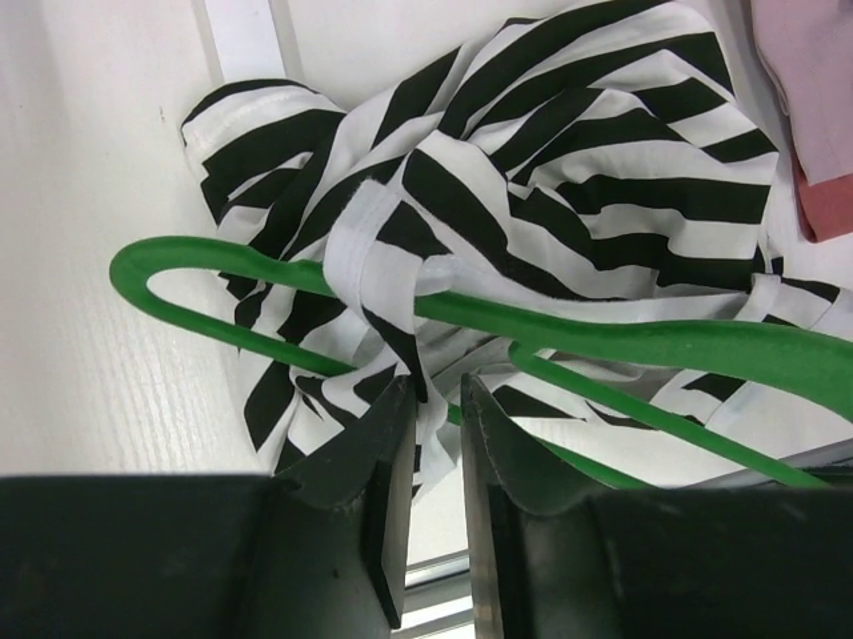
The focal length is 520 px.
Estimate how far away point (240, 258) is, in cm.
14.8
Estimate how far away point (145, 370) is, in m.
0.271
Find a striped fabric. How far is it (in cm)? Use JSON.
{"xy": [573, 167], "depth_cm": 26.8}
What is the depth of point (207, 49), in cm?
25.9
